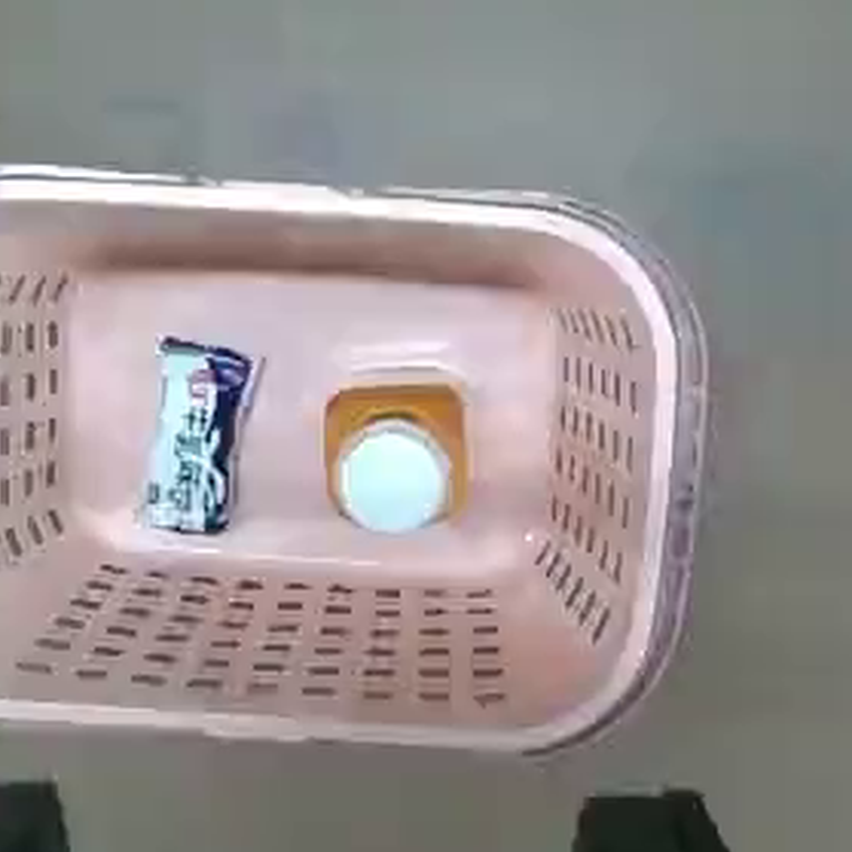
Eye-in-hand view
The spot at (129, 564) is 1.8 centimetres above the tabletop.
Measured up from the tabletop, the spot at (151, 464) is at 2.4 centimetres.
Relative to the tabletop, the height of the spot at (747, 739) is 0.0 centimetres.
